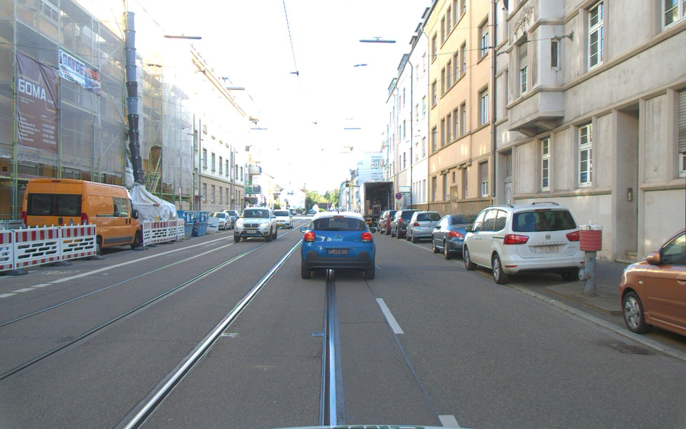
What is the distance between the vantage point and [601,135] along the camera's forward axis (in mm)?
16573

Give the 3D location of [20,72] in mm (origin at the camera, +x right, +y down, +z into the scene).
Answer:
(-10943, -4422, 19261)

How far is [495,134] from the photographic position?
26.9 m

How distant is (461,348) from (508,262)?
6313 mm

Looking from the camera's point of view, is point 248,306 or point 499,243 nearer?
point 248,306

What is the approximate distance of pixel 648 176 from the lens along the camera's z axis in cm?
1412

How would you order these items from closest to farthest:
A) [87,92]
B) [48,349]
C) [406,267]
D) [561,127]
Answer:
[48,349]
[406,267]
[561,127]
[87,92]

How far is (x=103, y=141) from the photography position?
26.2 m

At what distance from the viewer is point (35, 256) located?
15.3 metres

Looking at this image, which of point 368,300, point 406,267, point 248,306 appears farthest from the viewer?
point 406,267

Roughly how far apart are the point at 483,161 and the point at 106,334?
2433cm

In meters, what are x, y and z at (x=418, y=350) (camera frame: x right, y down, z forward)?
(0.78, 1.50, 6.50)

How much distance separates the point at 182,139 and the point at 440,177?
1831 centimetres

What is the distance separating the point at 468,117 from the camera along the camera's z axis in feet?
104

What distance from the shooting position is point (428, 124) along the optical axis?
44.9 metres

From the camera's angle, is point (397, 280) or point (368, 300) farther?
point (397, 280)

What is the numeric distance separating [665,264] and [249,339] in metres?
5.28

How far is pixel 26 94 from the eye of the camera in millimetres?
19623

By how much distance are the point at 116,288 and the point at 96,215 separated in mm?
8286

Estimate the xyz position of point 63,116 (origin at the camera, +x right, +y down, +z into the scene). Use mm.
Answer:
(-12644, -3978, 25585)

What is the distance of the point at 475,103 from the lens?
31.0m

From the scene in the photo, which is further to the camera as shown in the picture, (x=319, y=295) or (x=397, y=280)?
(x=397, y=280)

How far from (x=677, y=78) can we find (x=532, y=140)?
9068 millimetres
